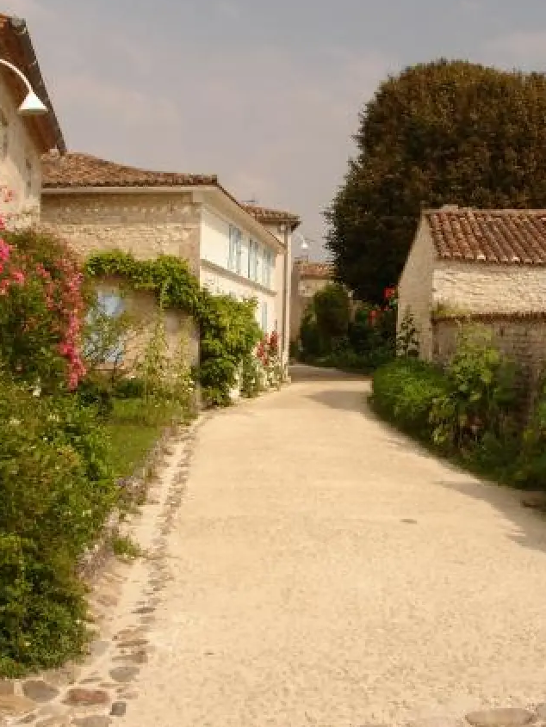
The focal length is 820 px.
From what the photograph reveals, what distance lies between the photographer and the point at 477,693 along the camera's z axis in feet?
14.0

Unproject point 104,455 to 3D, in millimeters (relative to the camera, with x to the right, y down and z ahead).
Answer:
(-1532, 839, 7525)

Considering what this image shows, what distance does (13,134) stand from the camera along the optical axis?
1284 centimetres

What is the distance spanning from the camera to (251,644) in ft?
15.8

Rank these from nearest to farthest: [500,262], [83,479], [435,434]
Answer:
[83,479] → [435,434] → [500,262]

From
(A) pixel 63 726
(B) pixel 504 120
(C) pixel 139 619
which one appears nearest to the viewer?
(A) pixel 63 726

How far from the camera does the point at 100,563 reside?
6.13m

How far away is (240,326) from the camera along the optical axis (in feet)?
60.4

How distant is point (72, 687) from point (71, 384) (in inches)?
185

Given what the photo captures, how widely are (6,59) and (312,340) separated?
35.0m

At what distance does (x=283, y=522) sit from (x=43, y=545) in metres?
3.29

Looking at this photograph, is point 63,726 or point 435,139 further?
point 435,139

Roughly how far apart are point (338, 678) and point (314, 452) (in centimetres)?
738

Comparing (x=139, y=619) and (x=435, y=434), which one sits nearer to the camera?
(x=139, y=619)

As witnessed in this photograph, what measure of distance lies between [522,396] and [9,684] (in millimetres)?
8990

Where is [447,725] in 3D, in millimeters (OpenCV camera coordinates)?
(836, 1737, 3953)

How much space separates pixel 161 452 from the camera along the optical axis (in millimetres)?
11330

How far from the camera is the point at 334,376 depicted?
3057cm

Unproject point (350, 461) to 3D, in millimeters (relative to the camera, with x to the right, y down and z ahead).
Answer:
(1047, 1318, 11056)

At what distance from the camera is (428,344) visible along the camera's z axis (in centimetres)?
1810

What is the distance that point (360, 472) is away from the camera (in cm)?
1030

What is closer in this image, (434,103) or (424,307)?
(424,307)

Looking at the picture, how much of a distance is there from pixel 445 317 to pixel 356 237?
1372 centimetres
